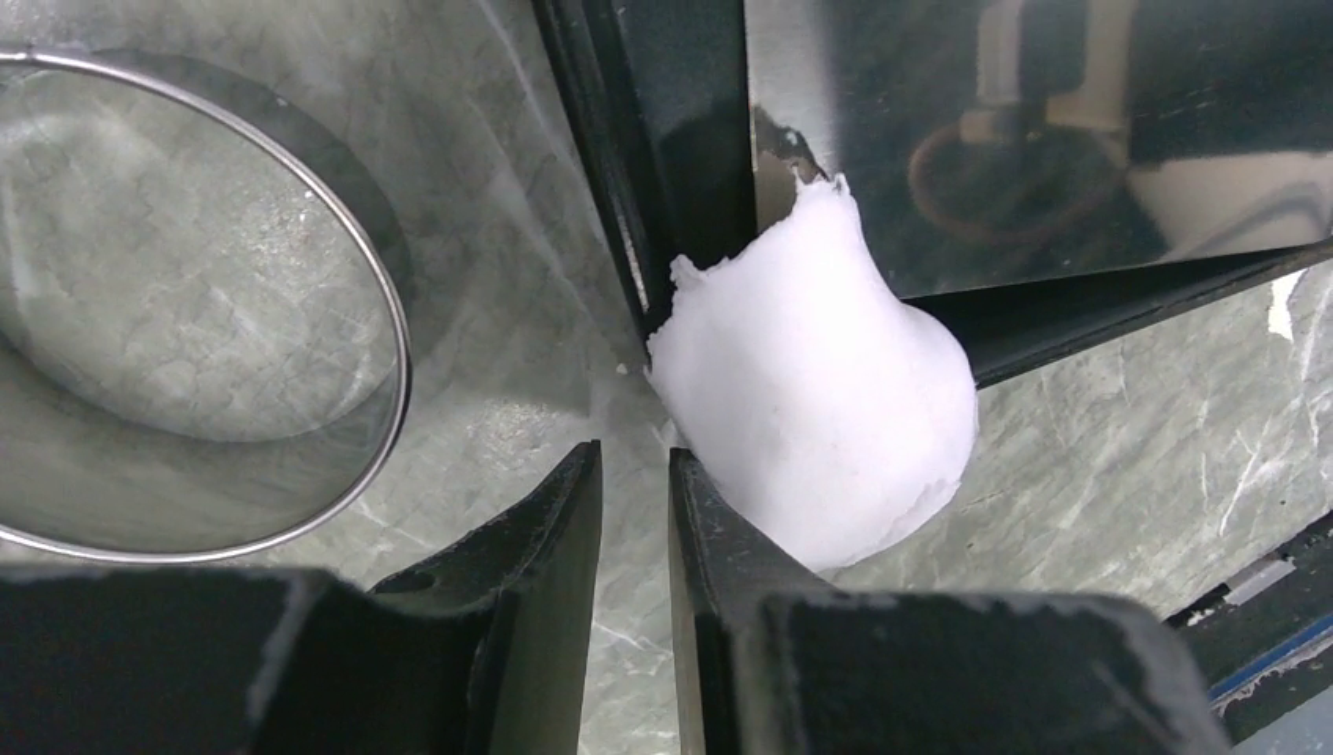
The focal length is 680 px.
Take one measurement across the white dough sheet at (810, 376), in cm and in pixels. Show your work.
Physical size ≈ 6.9 cm
Edge pixels: (731, 260), (915, 528)
Size in pixels = √((915 − 731)² + (528 − 260)²) = 325 px
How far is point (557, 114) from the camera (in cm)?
13.1
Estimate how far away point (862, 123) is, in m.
0.138
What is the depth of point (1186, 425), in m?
0.216
